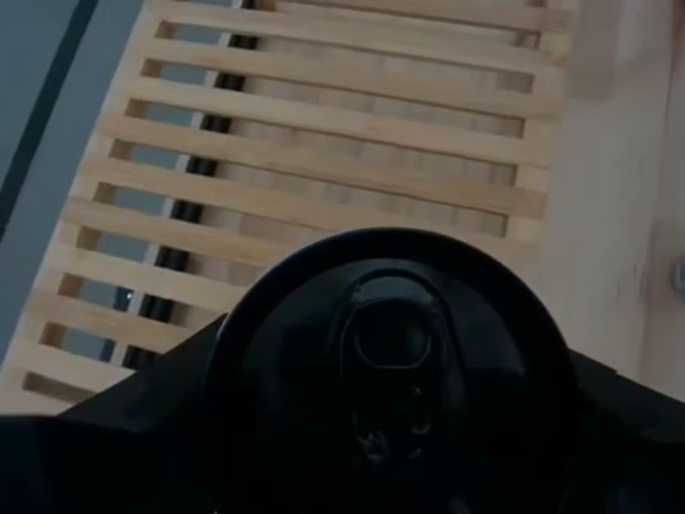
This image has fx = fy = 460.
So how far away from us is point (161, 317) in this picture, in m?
0.239m
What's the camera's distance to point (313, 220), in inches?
9.4in
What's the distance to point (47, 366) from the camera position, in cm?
23.1cm
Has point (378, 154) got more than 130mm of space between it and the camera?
yes
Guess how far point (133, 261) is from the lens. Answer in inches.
9.5in
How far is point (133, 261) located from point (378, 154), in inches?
5.6in
